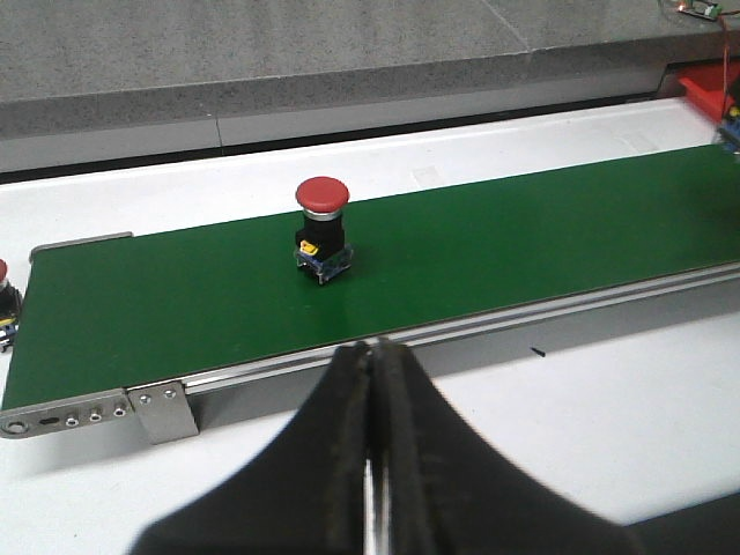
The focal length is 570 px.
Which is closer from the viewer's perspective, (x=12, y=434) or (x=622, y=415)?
(x=12, y=434)

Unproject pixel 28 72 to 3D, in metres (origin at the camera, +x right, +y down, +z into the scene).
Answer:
(-0.365, -0.191, 0.608)

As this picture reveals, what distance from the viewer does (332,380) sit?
0.328 ft

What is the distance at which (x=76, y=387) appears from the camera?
1.203ft

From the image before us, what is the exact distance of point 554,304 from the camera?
42.9 cm

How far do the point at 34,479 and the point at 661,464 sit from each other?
0.441 m

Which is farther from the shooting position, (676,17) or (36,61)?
(676,17)

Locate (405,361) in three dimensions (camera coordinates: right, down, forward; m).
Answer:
(0.006, 0.020, 0.106)

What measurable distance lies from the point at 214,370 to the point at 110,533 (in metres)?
0.122

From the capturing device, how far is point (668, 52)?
71.8cm

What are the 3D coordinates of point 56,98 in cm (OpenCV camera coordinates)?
(-31.7, -15.4, 57.6)

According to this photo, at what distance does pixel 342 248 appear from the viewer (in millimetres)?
427

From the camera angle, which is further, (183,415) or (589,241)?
(589,241)

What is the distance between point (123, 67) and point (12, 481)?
425mm

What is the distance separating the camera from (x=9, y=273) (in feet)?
1.755

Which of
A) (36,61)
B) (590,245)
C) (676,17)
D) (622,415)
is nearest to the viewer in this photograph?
(622,415)

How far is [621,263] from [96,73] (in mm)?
552

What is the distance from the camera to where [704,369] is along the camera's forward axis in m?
0.467

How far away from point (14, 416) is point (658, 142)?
0.714m

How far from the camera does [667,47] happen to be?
0.712m

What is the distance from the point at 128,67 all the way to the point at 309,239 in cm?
35.6

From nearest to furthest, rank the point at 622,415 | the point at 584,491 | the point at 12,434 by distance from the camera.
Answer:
the point at 12,434, the point at 584,491, the point at 622,415

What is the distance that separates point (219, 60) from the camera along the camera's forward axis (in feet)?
2.085
